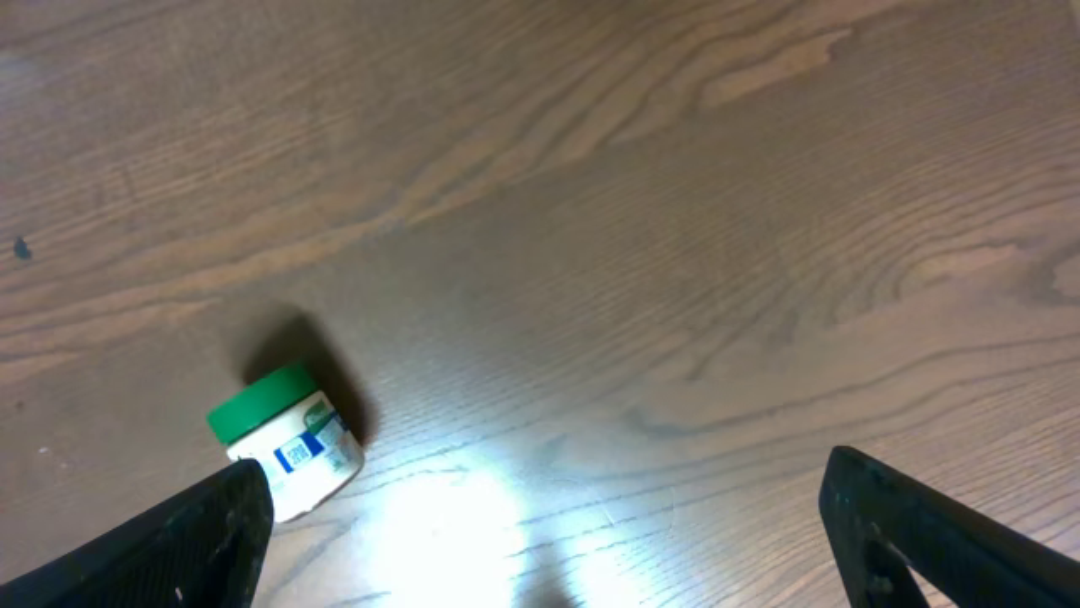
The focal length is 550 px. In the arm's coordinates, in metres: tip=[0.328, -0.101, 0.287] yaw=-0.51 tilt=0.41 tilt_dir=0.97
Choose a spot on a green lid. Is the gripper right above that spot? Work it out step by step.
Green lid: at (260, 402)
Going straight down, the gripper lands at: (521, 341)
Error right in the picture: about -0.157 m
Error up in the picture: about -0.032 m
Picture right, in the arm's axes = (cos(yaw), sin(yaw)) = (cos(-0.51), sin(-0.51)) = (0.873, -0.488)
Picture up, in the arm's axes = (-sin(yaw), cos(yaw)) = (0.488, 0.873)
Move = error right * picture right + error up * picture up = -0.157 * (0.873, -0.488) + (-0.032) * (0.488, 0.873) = (-0.153, 0.049) m
New position = tip + move = (0.328, -0.101) + (-0.153, 0.049) = (0.175, -0.052) m
Length of the move = sqrt((-0.153)^2 + 0.049^2) = 0.161 m
Lined up (within 0.02 m)? 0.161 >= 0.02, so no
